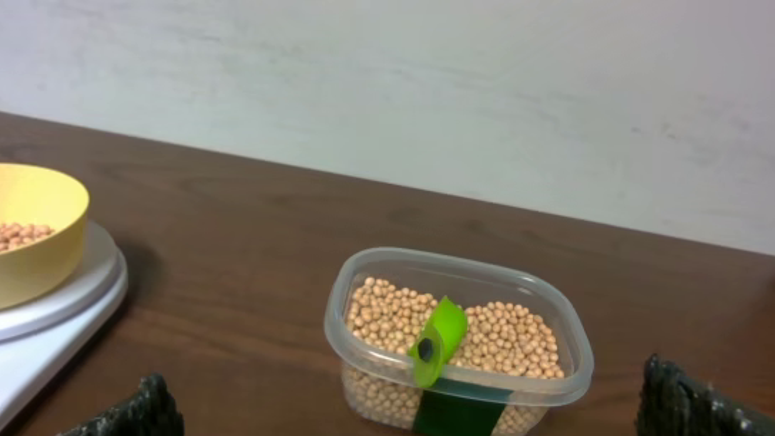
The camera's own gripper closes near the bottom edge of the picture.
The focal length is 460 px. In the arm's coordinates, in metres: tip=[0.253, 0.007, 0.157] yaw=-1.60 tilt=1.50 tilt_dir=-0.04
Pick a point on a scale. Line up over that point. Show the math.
Scale: at (13, 344)
Spot straight below the gripper: below the picture
Offset right in the picture ≈ -0.202 m
Offset up in the picture ≈ 0.138 m
Picture right, in the arm's axes = (cos(yaw), sin(yaw)) = (cos(-1.60), sin(-1.60)) = (-0.029, -1.000)
Picture up, in the arm's axes = (-sin(yaw), cos(yaw)) = (1.000, -0.029)
Move = offset right * picture right + offset up * picture up = -0.202 * (-0.029, -1.000) + 0.138 * (1.000, -0.029) = (0.144, 0.198) m
Target = tip + move = (0.253, 0.007) + (0.144, 0.198) = (0.397, 0.205) m
Distance to move = sqrt(0.144^2 + 0.198^2) = 0.245 m
Lined up to begin with (within 0.02 m)? 0.245 >= 0.02, so no
